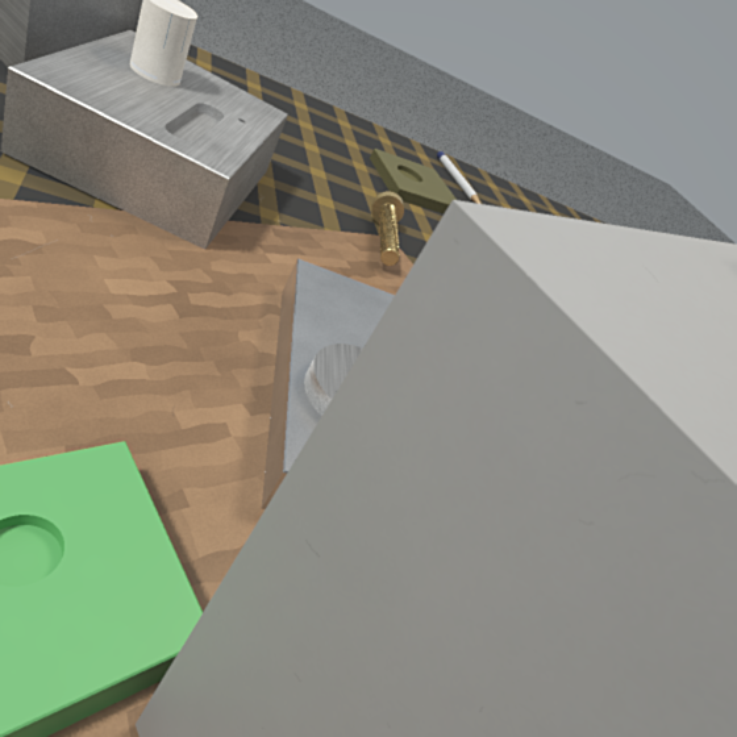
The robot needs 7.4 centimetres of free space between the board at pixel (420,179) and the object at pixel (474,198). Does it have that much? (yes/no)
No.

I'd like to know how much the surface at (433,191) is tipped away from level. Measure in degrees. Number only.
1

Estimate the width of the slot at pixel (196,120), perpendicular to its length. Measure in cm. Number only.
1.6

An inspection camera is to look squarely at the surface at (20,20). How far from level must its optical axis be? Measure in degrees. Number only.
0

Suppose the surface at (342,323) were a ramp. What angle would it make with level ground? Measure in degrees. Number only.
0

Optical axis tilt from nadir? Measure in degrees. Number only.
55

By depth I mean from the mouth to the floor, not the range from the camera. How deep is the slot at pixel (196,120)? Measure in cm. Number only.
0.6

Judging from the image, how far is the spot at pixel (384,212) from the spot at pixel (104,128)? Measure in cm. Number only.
18.7

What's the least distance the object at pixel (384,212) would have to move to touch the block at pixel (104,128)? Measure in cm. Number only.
7.5

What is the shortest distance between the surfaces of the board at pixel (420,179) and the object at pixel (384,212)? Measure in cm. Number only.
5.3

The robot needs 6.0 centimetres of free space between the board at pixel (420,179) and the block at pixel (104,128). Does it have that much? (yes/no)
Yes.

